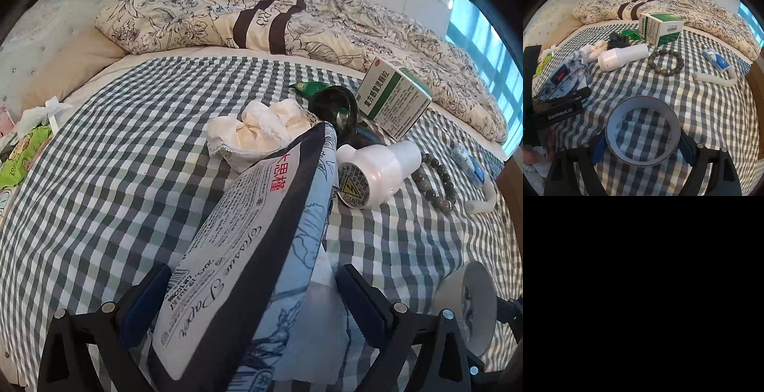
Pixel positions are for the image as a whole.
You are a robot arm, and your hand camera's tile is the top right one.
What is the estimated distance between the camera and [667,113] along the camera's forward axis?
0.114m

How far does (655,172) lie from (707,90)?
6.01 inches

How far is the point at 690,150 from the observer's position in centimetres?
6.6

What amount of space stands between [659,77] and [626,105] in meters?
0.079

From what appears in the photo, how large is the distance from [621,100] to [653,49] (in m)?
0.145

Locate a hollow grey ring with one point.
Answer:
[643, 132]

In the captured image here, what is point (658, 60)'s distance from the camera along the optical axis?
6.95 inches

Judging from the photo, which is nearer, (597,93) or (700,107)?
(700,107)

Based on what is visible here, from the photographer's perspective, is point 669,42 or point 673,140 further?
point 669,42

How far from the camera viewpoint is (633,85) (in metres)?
0.155

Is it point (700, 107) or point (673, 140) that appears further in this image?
point (700, 107)

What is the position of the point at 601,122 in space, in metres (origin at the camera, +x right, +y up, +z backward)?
(-0.060, -0.030, -0.123)

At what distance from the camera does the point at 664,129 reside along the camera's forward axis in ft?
0.384

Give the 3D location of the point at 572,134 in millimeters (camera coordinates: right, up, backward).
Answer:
(-114, -54, -110)

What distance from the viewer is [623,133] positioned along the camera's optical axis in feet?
0.382

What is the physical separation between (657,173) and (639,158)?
3.0cm

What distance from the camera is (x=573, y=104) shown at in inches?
3.68

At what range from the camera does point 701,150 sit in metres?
0.062
